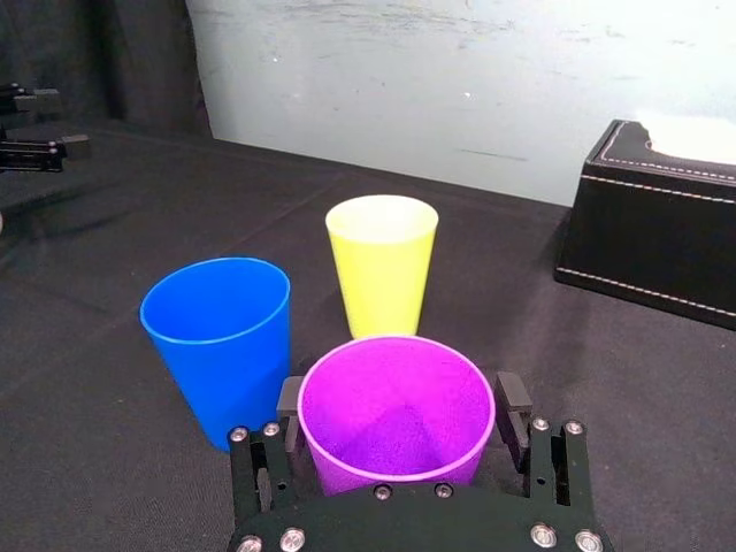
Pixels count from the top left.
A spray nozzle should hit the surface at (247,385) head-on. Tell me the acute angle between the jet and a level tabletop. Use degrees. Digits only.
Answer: 9
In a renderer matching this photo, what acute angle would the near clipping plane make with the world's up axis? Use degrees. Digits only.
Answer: 33
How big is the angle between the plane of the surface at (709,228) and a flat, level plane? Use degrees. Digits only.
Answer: 88
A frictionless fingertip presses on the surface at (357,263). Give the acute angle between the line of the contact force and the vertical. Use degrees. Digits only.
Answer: 84
